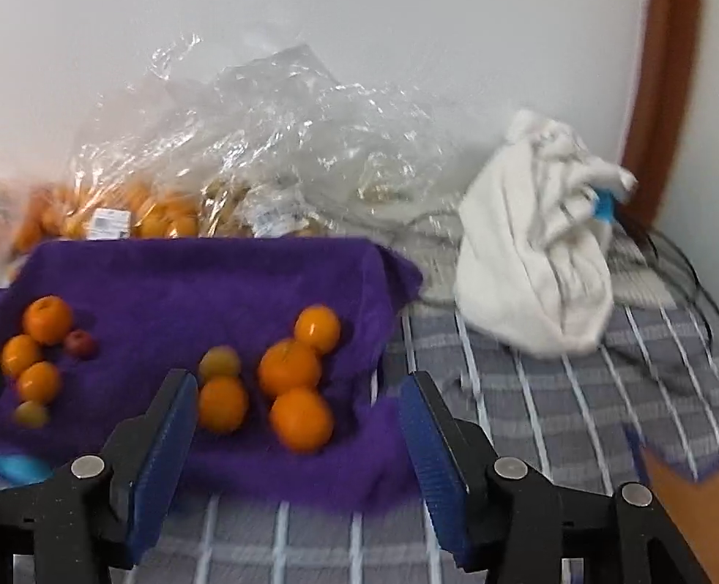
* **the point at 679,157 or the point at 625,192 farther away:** The point at 679,157
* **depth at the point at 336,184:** 0.438 m
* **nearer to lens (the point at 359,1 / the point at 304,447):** The point at 304,447
